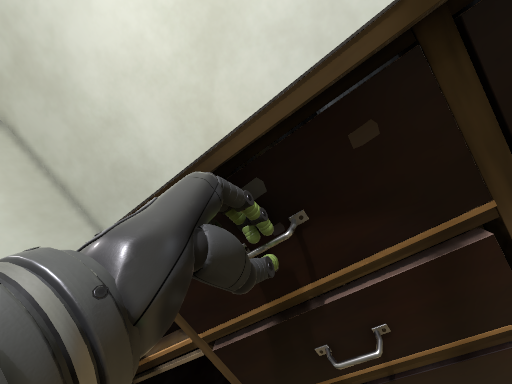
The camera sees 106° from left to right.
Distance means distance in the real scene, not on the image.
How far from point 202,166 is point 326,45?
0.670 metres

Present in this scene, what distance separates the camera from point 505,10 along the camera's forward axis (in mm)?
148

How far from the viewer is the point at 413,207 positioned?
19.6cm

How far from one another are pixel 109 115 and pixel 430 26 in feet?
3.148

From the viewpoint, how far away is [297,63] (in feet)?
2.091

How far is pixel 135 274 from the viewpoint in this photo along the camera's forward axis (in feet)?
0.211

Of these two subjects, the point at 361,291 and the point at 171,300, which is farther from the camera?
the point at 361,291

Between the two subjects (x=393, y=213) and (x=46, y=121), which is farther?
(x=46, y=121)

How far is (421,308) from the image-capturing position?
0.227 metres

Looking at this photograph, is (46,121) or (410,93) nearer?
(410,93)

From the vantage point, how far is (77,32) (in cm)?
69.6

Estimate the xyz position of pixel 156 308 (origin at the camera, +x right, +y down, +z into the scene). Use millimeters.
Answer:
(-34, 39, 65)

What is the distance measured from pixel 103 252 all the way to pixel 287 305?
0.246 m

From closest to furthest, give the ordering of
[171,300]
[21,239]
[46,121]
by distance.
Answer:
[171,300] < [21,239] < [46,121]

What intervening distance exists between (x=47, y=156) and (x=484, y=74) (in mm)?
1309

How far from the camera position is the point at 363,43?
0.138 m

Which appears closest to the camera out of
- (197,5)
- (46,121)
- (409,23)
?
(409,23)

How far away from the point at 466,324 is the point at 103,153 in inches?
43.76

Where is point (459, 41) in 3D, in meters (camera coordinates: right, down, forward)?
(0.167, -0.124, 0.159)

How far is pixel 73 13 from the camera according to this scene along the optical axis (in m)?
0.680

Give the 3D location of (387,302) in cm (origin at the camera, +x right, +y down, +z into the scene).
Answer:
(15.7, 13.2, 23.0)

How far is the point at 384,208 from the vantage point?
20.0 centimetres

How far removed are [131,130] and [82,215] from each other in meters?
0.488
